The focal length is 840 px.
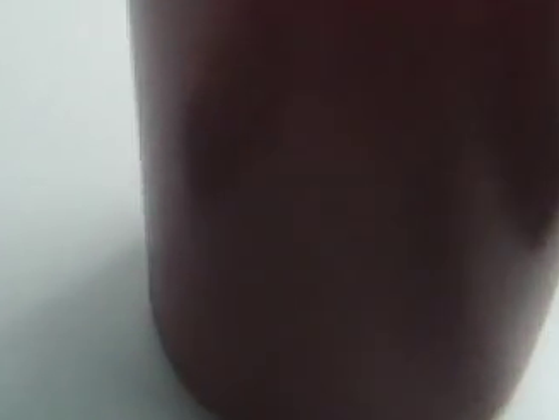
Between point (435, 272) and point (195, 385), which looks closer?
point (435, 272)

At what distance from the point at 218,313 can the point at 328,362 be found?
0.016 meters

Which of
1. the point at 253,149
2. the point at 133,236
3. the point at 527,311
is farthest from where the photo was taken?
the point at 133,236

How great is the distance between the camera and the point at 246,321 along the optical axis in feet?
0.376

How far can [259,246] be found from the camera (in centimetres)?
10.3

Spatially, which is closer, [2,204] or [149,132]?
[149,132]

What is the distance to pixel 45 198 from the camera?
6.75 inches

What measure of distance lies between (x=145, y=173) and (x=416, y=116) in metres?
0.049

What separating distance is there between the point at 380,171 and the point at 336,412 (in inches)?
1.84

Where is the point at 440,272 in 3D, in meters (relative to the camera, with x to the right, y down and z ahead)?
(0.019, 0.007, 0.102)

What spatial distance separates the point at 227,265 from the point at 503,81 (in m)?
0.044

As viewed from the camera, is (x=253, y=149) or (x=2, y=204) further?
(x=2, y=204)

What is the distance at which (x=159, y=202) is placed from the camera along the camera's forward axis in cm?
11.7

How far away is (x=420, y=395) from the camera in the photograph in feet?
0.400

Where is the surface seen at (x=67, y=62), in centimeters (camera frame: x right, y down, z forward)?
(-5.1, -3.6, 20.2)

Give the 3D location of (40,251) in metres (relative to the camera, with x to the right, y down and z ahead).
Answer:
(-0.045, 0.007, 0.162)

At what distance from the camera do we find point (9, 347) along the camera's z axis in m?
0.148

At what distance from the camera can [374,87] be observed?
8.1 centimetres

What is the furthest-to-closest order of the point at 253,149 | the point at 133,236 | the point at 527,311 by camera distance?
1. the point at 133,236
2. the point at 527,311
3. the point at 253,149

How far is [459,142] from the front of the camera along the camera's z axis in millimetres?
86

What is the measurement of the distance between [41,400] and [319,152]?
77mm

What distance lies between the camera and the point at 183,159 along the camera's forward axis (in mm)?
103

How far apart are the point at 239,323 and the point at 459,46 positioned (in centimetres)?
5.4
